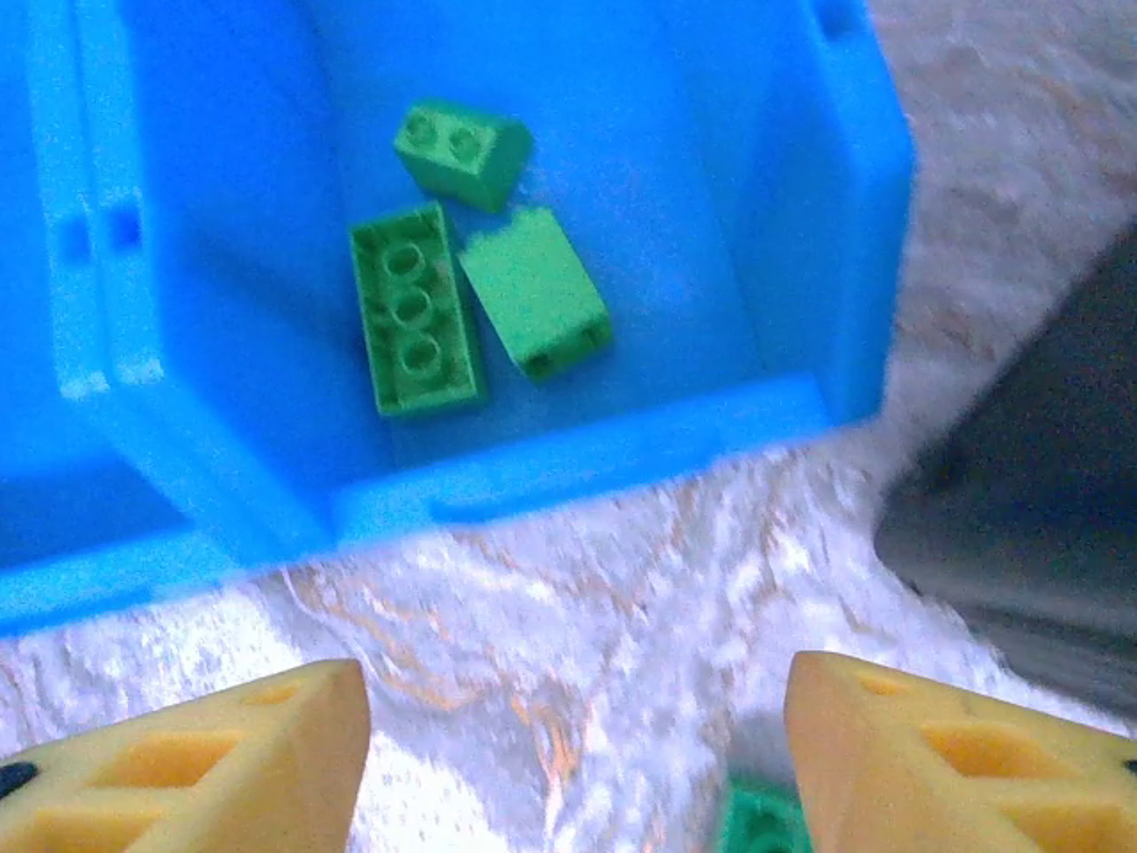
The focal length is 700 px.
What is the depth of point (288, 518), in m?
0.166
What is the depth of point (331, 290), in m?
0.218
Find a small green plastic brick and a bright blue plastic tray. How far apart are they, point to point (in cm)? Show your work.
Small green plastic brick: pixel (542, 302), depth ≈ 20.3 cm
Bright blue plastic tray: pixel (196, 146), depth ≈ 15.9 cm
Offset in the image plane ≈ 8.3 cm
Depth offset = 20.3 - 15.9 = 4.4 cm
Straight-line distance = sqrt(offset in the image plane^2 + depth offset^2) = sqrt(8.3^2 + 4.4^2) = 9.4 cm
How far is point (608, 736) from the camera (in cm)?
21.5
